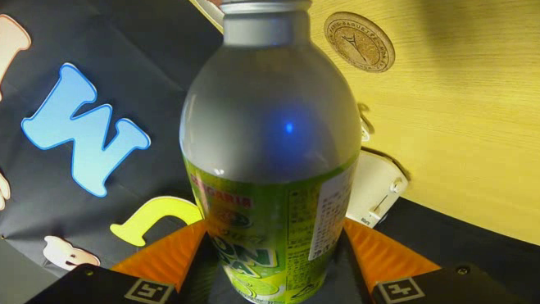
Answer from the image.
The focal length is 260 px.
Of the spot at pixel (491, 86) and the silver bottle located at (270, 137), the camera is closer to the silver bottle located at (270, 137).
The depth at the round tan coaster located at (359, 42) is twenty-six centimetres.
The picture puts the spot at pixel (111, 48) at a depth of fifty-three centimetres.
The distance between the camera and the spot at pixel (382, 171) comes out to forty-five centimetres.
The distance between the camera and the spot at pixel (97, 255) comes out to sixty-seven centimetres.
